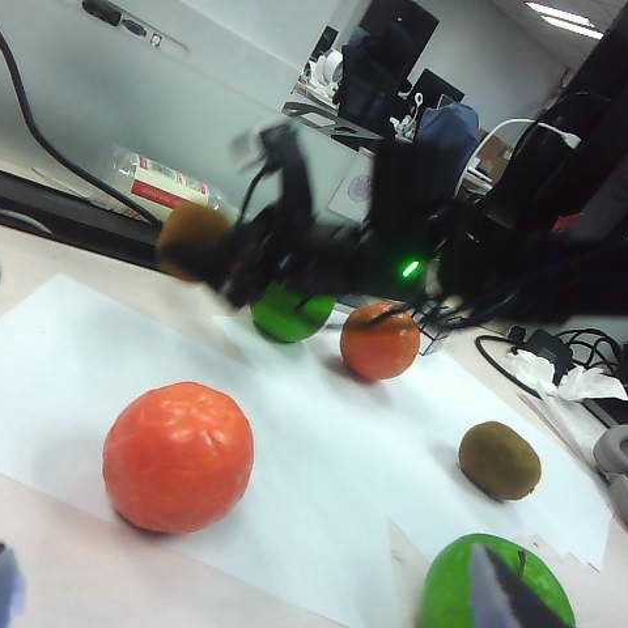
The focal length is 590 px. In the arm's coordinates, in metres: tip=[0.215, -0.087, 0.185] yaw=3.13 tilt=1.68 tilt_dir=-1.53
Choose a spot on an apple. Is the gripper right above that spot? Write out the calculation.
Apple: at (452, 585)
Spot straight below the gripper: below the picture
Offset right in the picture ~ 0.162 m
Offset up in the picture ~ 0.171 m
Picture right, in the arm's axes = (cos(yaw), sin(yaw)) = (cos(3.13), sin(3.13)) = (-1.000, 0.012)
Picture up, in the arm's axes = (-sin(yaw), cos(yaw)) = (-0.012, -1.000)
Move = offset right * picture right + offset up * picture up = 0.162 * (-1.000, 0.012) + 0.171 * (-0.012, -1.000) = (-0.164, -0.169) m
Target = tip + move = (0.215, -0.087) + (-0.164, -0.169) = (0.051, -0.256) m
Distance to move = sqrt((-0.164)**2 + (-0.169)**2) = 0.235 m
Lined up (within 0.02 m)? 0.235 >= 0.02, so no
